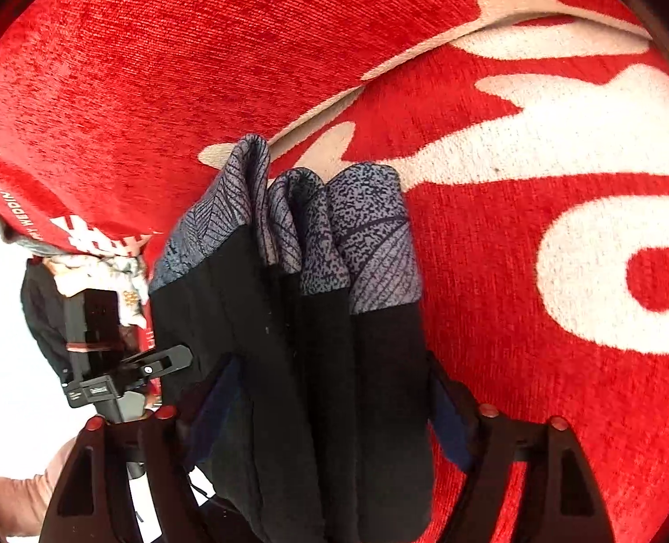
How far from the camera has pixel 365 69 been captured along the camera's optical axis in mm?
109

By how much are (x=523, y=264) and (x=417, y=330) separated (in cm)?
4.8

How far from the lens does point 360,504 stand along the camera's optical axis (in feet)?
0.265

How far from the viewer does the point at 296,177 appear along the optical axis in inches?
4.04

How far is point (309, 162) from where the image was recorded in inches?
6.62

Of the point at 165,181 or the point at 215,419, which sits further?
the point at 165,181

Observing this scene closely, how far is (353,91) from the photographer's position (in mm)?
144

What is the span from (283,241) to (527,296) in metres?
0.094

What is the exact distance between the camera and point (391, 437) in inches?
3.37

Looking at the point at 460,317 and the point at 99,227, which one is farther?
the point at 99,227

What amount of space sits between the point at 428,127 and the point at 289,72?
0.072 meters

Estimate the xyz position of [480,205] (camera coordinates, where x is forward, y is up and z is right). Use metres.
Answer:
(0.098, 0.027, 0.059)

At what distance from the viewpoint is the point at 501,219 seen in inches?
3.61

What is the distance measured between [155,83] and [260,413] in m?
0.168

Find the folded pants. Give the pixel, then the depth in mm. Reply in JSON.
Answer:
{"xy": [315, 381], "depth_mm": 96}

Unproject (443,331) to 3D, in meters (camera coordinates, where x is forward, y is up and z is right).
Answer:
(0.107, -0.025, 0.046)

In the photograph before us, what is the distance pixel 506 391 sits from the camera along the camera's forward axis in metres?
0.085
